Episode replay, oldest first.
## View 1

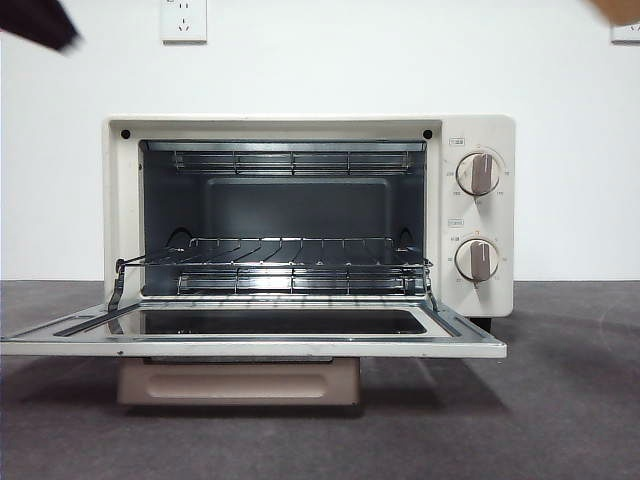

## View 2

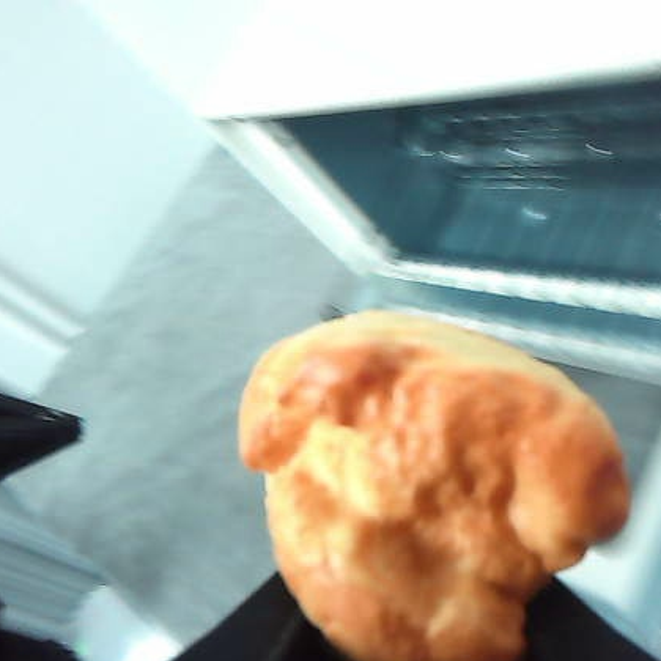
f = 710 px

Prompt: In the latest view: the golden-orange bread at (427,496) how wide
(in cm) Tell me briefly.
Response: Somewhere near 4 centimetres.

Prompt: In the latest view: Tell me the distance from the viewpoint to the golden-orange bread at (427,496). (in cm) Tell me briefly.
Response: 8 centimetres from the camera.

